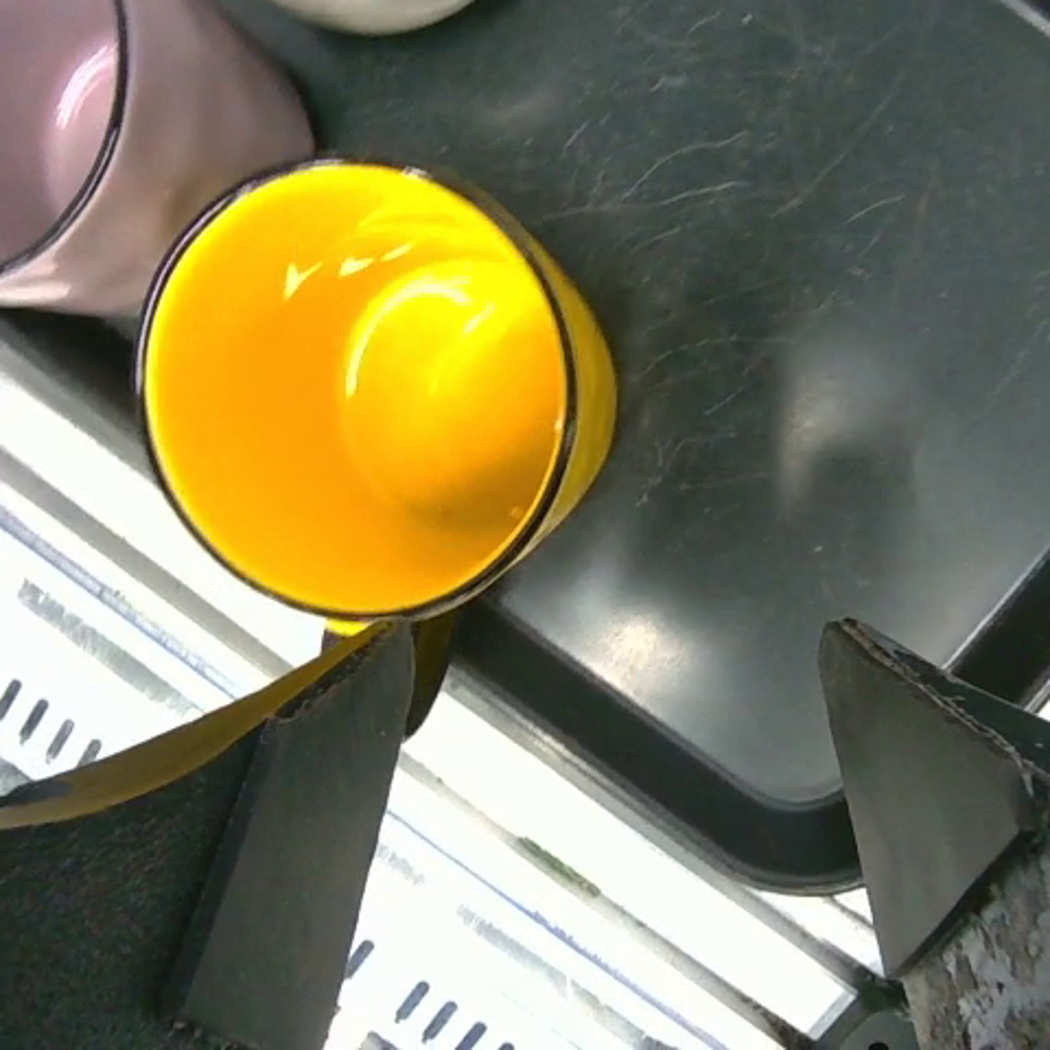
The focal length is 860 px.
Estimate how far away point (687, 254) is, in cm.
23.3
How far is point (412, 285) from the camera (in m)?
0.231
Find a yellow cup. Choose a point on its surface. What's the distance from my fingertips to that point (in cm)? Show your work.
Where the fingertips would meet: at (616, 642), depth ≈ 14.9 cm
Yellow cup: at (377, 381), depth ≈ 23.7 cm
Forward = object depth - fingertip depth = 23.7 - 14.9 = 8.8 cm
Right of the fingertips ≈ -6.7 cm
Down from the fingertips ≈ -6.1 cm
Distance = √(forward² + right² + down²) = √(8.8² + (-6.7)² + (-6.1)²) = 12.6 cm
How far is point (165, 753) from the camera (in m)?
0.088
